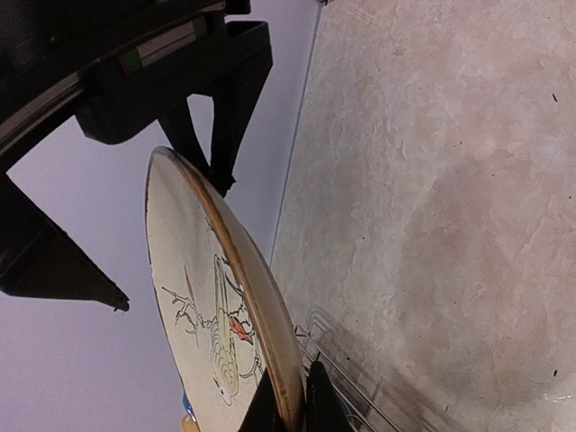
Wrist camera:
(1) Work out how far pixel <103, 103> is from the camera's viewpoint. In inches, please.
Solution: 2.5 inches
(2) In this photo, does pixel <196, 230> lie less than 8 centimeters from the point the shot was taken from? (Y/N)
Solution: N
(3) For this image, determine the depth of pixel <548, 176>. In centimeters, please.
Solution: 18.9 centimeters
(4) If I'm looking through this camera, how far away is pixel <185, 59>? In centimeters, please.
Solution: 7.7 centimeters
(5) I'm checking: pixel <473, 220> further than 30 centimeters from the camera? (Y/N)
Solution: N
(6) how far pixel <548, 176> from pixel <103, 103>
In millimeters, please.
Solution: 277 millimeters
